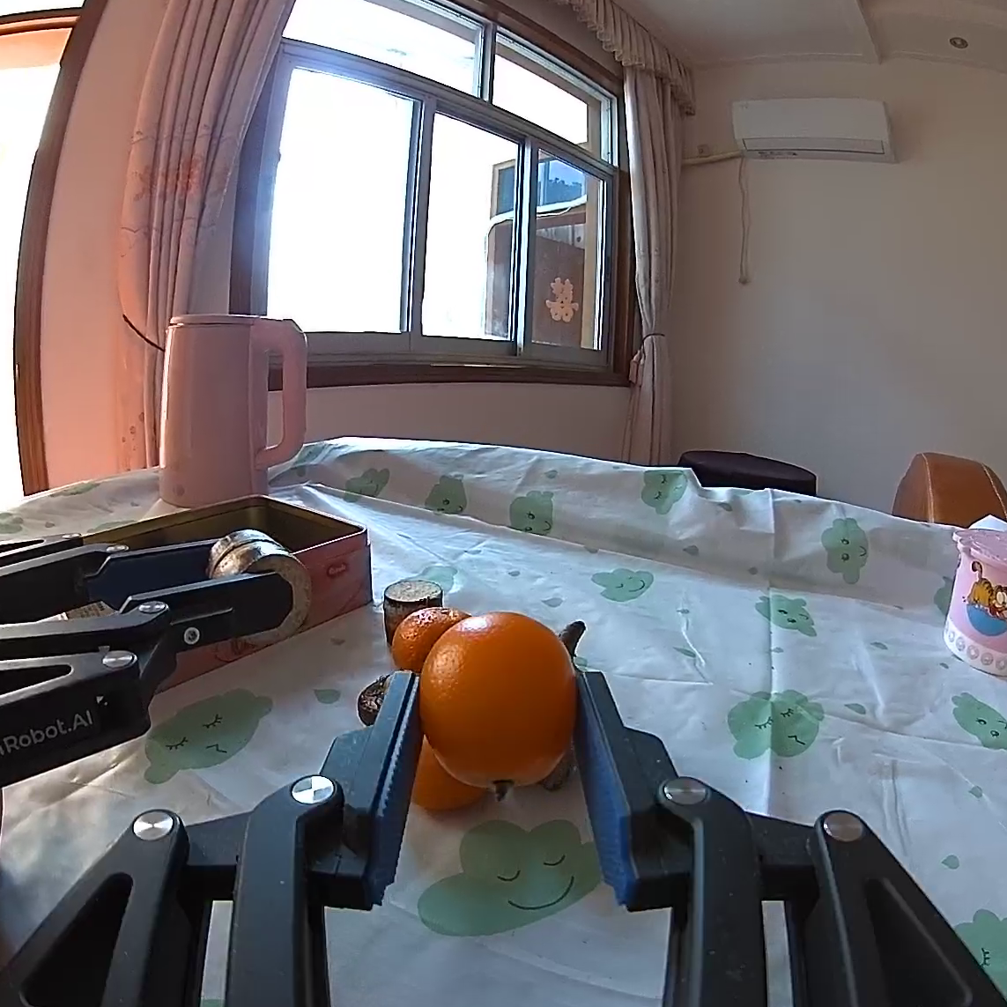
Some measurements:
I'm about to grab the large orange. How wide is it? Measure in millimetres.
33
How far from the cloud-print tablecloth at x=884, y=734 is the large orange at x=498, y=699? Measure in millimetres.
235
